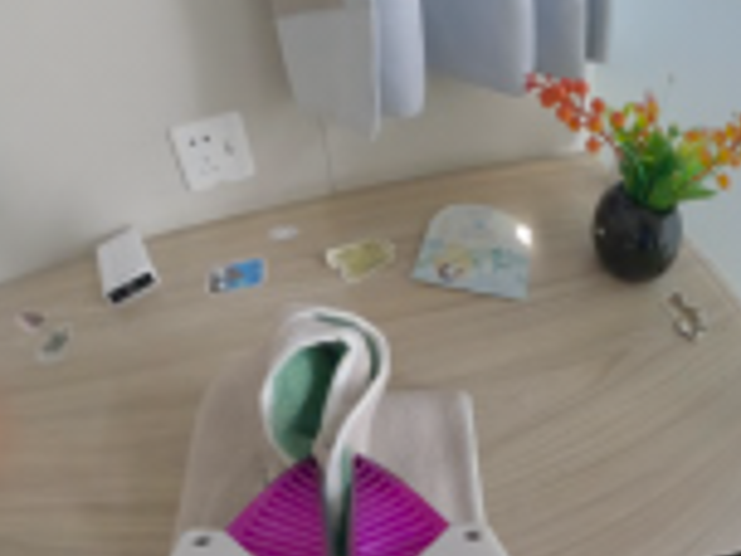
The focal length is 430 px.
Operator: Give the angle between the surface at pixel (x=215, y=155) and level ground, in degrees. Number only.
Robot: 90
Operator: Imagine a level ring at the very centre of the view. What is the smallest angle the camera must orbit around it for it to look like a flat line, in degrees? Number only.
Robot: 42
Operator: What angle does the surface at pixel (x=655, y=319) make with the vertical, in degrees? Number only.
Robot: 90
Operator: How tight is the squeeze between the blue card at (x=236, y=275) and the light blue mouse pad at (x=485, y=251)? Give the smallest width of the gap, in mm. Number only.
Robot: 158
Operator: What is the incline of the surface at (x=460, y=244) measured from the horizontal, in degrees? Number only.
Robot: 1
